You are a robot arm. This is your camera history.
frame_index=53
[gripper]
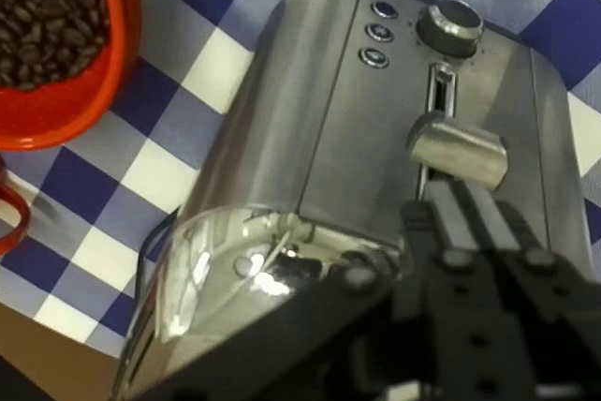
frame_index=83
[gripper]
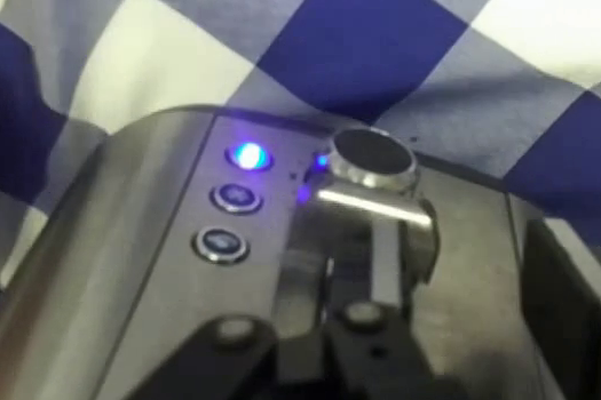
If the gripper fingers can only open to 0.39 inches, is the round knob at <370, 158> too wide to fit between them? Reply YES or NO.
YES
